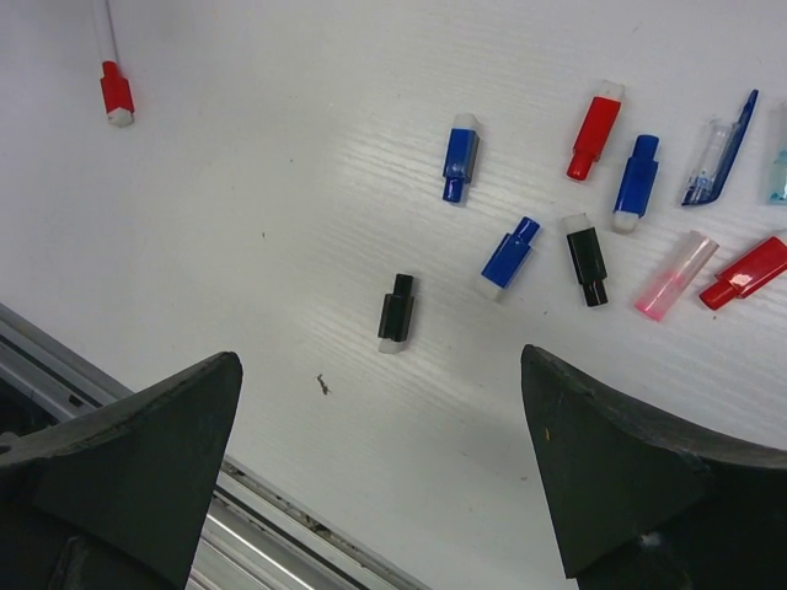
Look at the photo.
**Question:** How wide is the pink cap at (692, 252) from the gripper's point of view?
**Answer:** 1.3 cm

